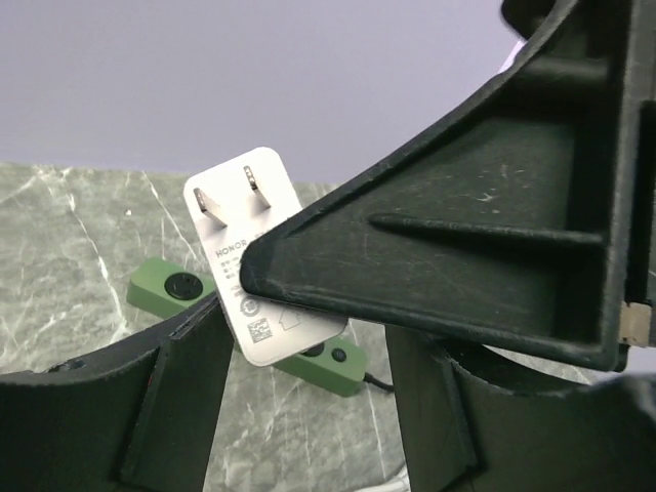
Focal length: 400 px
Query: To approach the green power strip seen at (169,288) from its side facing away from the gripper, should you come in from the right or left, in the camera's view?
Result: Left
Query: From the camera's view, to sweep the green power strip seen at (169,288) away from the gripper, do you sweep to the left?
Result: Yes
